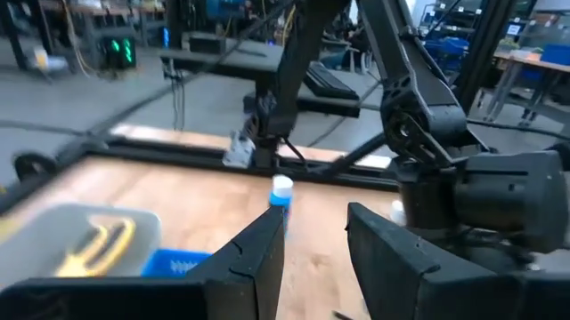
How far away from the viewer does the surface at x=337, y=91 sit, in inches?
39.5 inches
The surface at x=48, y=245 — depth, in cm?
33.5 centimeters
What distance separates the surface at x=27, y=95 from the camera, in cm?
282.7 centimeters
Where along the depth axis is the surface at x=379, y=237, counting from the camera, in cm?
7.6 centimeters
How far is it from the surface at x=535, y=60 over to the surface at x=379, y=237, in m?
5.088 meters
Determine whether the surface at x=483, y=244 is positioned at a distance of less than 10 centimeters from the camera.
no
